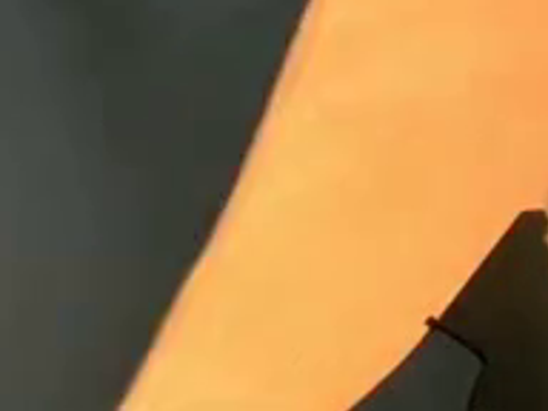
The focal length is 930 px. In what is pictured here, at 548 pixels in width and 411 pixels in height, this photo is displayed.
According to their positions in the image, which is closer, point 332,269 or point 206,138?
point 332,269

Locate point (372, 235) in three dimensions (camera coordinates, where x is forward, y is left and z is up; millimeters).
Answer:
(205, -22, -7)

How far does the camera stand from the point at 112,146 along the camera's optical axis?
0.258 m

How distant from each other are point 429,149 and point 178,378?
0.073 m

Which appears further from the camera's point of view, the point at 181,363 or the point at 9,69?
the point at 9,69

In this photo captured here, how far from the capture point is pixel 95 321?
0.230 metres

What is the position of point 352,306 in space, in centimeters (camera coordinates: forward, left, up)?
(19.8, -1.7, -2.1)

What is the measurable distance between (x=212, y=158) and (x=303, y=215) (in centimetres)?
3.5

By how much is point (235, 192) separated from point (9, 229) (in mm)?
65

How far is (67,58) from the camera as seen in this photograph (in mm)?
285

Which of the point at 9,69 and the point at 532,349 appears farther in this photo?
the point at 9,69

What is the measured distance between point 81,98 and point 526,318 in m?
0.216

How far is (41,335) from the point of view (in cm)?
23.5

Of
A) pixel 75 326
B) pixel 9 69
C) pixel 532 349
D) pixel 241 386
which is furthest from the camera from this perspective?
pixel 9 69

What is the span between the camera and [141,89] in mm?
264

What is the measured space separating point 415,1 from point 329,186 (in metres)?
0.056

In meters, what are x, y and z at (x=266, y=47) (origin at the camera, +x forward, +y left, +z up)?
(0.252, 0.001, 0.043)

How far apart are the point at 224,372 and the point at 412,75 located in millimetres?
81

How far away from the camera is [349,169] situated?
0.217 metres

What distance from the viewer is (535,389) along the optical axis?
0.063 meters

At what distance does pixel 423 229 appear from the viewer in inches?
7.86

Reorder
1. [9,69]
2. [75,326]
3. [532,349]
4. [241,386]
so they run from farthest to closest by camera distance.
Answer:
[9,69] > [75,326] > [241,386] > [532,349]

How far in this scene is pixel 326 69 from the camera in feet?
0.774
